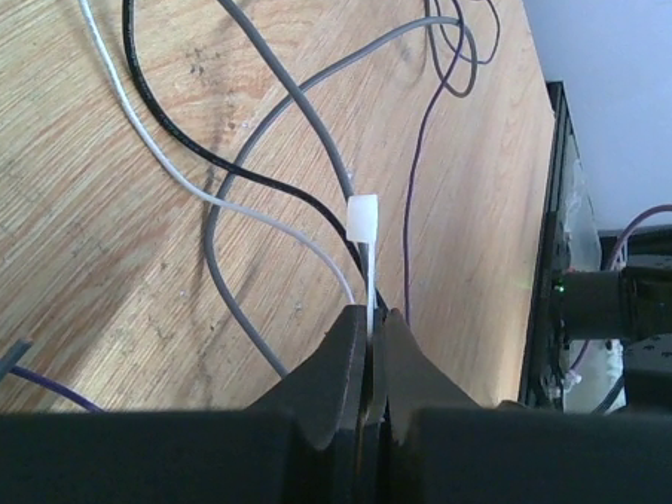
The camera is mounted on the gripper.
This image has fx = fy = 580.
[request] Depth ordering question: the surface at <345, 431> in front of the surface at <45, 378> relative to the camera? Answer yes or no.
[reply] Yes.
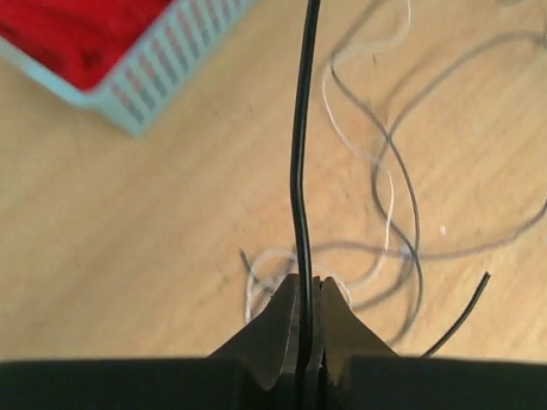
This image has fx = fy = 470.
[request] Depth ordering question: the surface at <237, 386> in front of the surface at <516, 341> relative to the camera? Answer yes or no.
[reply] Yes.
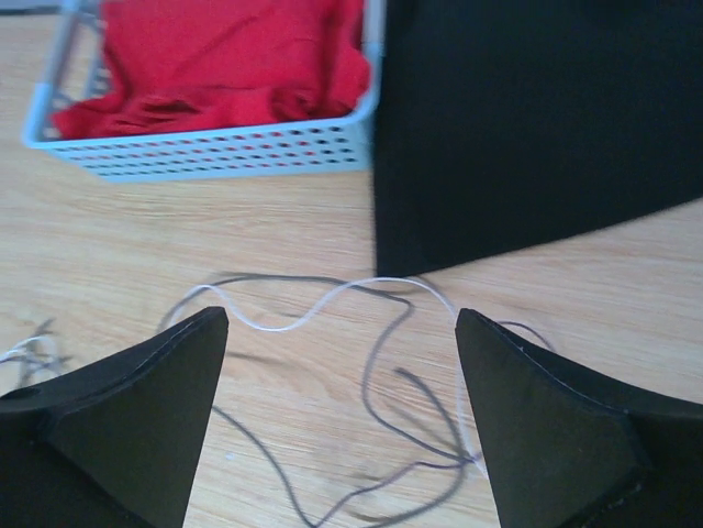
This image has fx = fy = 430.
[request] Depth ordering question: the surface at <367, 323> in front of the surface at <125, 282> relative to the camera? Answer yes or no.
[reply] Yes.
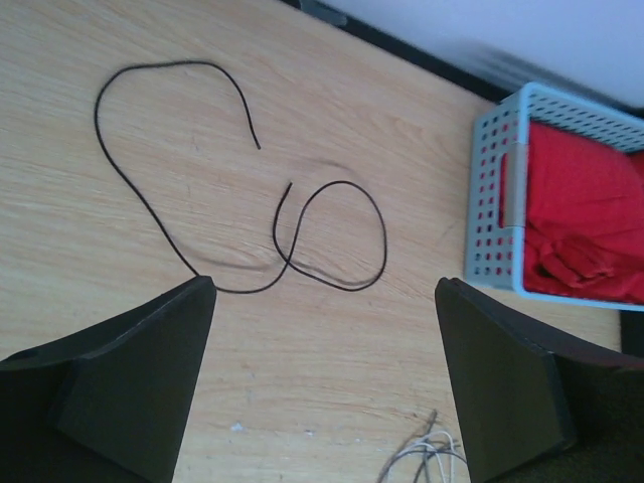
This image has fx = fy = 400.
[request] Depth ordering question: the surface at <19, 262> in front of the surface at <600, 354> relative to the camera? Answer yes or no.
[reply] No.
